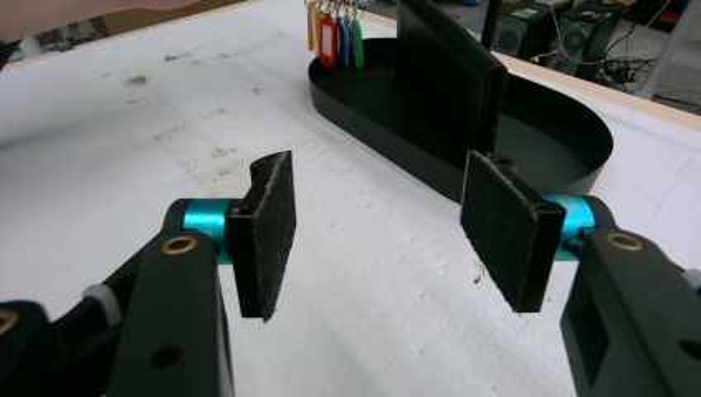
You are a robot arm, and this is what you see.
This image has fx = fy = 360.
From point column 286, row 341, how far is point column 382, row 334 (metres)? 0.052 metres
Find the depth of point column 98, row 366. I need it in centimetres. 6.2 centimetres
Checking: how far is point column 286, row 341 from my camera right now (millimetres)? 195 millimetres
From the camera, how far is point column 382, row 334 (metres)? 0.196 metres
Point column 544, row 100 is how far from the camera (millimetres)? 326 millimetres
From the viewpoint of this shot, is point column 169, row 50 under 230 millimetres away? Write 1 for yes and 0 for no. 0
